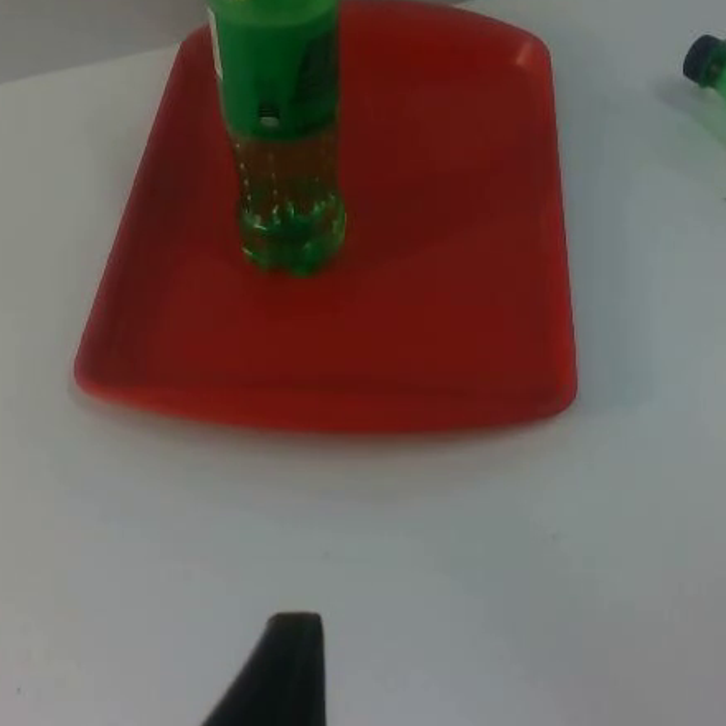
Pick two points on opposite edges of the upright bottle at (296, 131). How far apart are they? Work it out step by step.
Physical size ~ 5.5 cm
Endpoints: (229, 133), (338, 130)
Size in pixels = sqrt((338 - 229)**2 + (133 - 130)**2) = 109 px
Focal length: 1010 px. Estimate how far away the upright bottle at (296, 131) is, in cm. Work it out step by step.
Depth = focal length * physical size / size in pixels = 1010 * 5.5 / 109 = 51.0 cm
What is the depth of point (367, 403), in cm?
48.5
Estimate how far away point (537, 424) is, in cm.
50.5
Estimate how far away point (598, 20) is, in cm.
75.2
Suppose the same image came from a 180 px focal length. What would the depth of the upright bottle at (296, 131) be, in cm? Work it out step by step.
Depth = focal length * physical size / size in pixels = 180 * 5.5 / 109 = 9.1 cm
